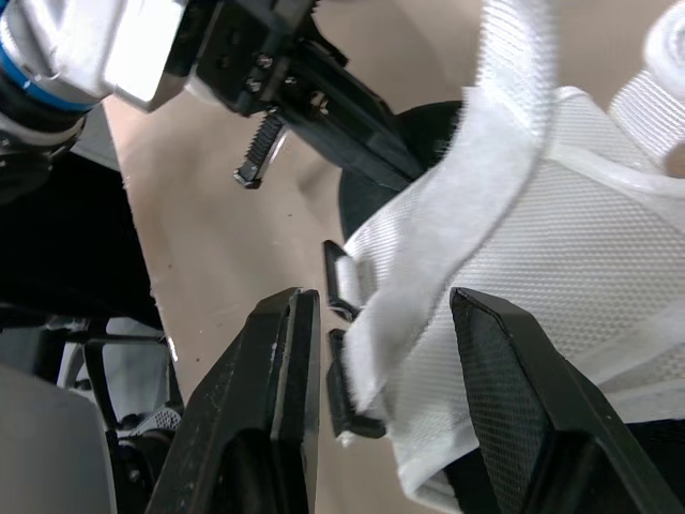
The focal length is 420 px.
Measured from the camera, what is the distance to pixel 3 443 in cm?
22.2

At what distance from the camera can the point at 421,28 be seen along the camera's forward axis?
20.8 centimetres

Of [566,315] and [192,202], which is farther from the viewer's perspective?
[192,202]

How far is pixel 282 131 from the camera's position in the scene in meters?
0.20

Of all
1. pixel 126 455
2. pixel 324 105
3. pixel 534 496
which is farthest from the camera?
pixel 126 455

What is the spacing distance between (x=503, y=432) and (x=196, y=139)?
0.909 feet

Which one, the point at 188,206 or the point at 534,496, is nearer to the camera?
the point at 534,496

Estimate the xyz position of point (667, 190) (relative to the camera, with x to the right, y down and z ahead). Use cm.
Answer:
(8.8, -1.9, 11.3)

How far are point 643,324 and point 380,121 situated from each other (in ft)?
0.34

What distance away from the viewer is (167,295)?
0.27 meters

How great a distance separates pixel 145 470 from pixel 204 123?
9.71 inches

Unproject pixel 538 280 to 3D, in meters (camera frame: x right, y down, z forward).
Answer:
(0.053, 0.006, 0.113)

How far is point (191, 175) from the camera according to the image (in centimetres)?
28.2

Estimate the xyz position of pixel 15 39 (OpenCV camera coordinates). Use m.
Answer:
(-0.160, -0.107, 0.201)

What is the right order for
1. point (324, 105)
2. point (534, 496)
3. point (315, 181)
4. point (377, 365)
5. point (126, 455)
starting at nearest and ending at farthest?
point (534, 496)
point (377, 365)
point (324, 105)
point (315, 181)
point (126, 455)

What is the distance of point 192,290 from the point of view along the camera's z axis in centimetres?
25.4

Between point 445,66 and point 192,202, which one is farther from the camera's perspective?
point 192,202

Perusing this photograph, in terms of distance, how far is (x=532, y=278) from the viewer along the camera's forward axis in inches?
4.47

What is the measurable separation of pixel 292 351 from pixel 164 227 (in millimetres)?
245

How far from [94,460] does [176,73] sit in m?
0.24

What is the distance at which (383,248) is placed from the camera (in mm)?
153

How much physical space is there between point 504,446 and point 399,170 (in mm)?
108

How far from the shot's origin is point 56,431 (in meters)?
0.25
